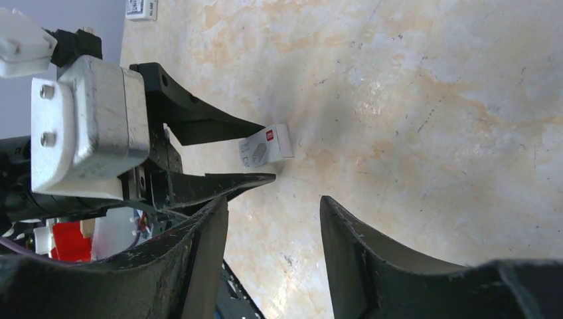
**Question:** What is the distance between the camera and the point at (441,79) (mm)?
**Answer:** ~164mm

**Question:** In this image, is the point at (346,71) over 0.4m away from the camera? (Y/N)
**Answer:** N

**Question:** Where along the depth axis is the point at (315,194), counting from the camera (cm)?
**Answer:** ~23.6cm

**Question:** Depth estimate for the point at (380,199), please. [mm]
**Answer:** ~195mm

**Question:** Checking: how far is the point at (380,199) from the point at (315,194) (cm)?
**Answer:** ~5.7cm

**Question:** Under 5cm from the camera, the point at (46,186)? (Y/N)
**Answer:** N

